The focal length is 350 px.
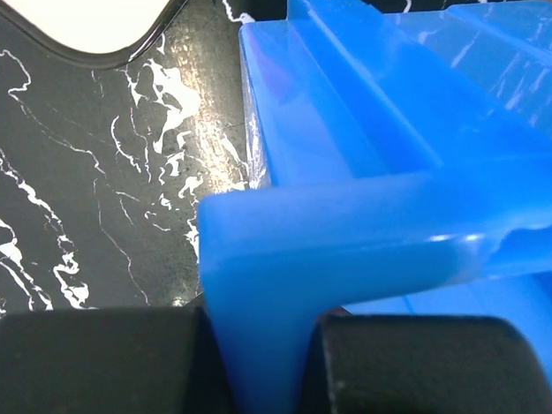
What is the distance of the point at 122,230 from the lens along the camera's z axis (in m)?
0.265

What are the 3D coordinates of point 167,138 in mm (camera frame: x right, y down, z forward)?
(-72, -45, 227)

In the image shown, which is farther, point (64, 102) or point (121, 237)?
point (121, 237)

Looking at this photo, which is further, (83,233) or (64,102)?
(83,233)

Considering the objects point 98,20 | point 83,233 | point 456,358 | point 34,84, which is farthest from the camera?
point 83,233

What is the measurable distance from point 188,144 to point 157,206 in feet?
0.184

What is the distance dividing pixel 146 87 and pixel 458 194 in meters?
0.201

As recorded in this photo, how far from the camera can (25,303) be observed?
299 millimetres

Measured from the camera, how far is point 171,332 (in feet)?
0.138

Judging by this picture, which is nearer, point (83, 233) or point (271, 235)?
point (271, 235)

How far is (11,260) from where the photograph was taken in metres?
0.273

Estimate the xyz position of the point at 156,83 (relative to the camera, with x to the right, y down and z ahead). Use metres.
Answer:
(-0.072, -0.075, 0.208)

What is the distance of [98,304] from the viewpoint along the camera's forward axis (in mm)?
307

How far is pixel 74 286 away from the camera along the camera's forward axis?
0.293m

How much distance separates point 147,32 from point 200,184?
0.104 meters

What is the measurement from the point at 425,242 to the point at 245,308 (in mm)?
29

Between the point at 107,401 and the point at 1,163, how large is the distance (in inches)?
10.21

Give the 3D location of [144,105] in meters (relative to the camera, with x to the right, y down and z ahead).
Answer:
(-0.082, -0.064, 0.215)

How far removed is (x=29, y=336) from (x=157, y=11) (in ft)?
0.583

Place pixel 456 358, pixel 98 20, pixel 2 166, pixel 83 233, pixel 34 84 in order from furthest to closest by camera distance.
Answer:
pixel 83 233 > pixel 2 166 > pixel 34 84 > pixel 98 20 > pixel 456 358

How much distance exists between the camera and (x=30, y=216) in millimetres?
252

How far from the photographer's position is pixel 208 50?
0.201 metres

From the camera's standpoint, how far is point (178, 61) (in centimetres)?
20.3
